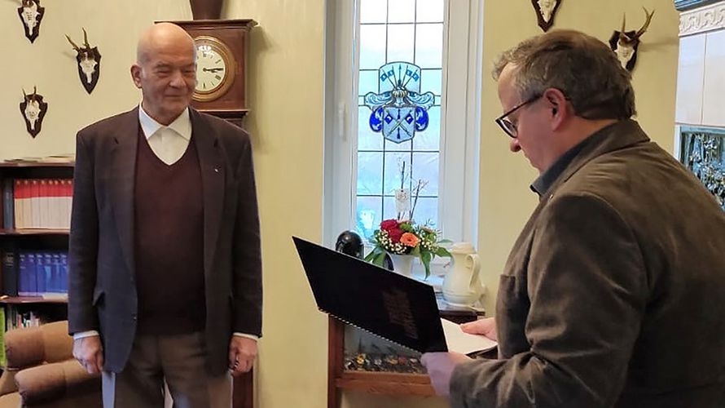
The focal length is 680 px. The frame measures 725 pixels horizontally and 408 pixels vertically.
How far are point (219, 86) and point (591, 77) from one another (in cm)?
187

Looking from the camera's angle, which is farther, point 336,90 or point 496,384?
point 336,90

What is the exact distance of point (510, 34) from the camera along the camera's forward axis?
2.61 meters

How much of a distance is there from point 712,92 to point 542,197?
86 centimetres

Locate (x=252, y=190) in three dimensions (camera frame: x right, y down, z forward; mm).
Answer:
(-300, -37, 1847)

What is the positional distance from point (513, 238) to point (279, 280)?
3.15 ft

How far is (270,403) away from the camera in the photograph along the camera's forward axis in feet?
9.37

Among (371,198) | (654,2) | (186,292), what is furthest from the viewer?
(371,198)

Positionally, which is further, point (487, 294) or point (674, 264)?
point (487, 294)

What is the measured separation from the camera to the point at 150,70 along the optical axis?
5.65 ft

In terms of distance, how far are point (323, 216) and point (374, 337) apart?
1.78ft

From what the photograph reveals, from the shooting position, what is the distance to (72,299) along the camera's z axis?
1.74m

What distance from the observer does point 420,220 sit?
2936mm

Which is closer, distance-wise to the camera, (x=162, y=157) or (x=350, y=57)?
(x=162, y=157)

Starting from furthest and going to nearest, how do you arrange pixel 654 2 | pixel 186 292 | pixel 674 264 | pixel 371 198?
pixel 371 198
pixel 654 2
pixel 186 292
pixel 674 264

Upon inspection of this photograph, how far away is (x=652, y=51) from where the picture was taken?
8.28 ft

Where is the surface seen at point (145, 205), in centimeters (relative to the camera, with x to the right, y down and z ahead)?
(-54, 0, 170)

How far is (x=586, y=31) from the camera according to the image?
102 inches

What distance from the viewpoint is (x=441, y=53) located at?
112 inches

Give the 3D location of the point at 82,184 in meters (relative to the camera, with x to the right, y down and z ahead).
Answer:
(-0.71, -0.05, 1.74)

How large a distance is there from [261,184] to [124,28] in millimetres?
849

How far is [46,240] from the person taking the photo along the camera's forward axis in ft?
9.21

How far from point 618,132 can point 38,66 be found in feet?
8.45
